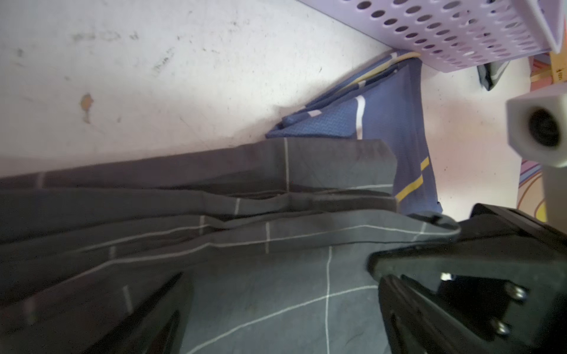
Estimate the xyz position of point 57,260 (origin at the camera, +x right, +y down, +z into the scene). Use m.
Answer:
(-0.081, 0.029, 0.071)

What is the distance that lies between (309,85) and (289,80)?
0.02 metres

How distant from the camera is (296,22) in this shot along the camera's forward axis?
0.12 meters

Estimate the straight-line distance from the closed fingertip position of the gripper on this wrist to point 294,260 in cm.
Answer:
2.5

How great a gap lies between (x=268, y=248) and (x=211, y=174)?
49 millimetres

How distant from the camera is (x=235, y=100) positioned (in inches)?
4.26

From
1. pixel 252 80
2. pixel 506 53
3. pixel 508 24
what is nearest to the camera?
pixel 252 80

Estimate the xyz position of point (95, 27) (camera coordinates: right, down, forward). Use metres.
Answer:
(-0.074, -0.054, 0.078)

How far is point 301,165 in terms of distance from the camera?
0.12 metres

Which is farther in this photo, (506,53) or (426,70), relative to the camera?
(426,70)

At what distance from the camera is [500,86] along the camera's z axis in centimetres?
35.7

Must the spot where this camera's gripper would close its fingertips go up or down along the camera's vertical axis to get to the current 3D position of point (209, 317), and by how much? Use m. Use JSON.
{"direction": "down", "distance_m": 0.019}

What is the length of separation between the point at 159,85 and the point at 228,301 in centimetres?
10.7

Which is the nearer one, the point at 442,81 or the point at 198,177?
the point at 198,177

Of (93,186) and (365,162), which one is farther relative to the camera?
(365,162)

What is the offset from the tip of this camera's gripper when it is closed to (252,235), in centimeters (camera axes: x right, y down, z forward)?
(-1.7, -2.0, 0.9)

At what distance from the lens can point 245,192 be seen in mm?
108

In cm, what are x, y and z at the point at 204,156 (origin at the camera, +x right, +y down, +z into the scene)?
(-3.9, -0.8, 9.7)

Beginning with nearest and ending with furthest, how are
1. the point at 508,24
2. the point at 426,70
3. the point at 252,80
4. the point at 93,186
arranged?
the point at 93,186 → the point at 252,80 → the point at 508,24 → the point at 426,70

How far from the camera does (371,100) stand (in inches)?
5.85

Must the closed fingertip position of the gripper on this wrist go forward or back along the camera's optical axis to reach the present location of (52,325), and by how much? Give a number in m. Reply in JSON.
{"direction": "back", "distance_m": 0.028}

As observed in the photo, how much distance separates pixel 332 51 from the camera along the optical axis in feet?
0.46

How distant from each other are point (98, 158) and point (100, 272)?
0.137ft

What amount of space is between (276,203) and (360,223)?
0.177 ft

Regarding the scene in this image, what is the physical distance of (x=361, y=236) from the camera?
0.13 m

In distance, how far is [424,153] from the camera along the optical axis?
21.6 cm

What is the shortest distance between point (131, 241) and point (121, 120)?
1.88 inches
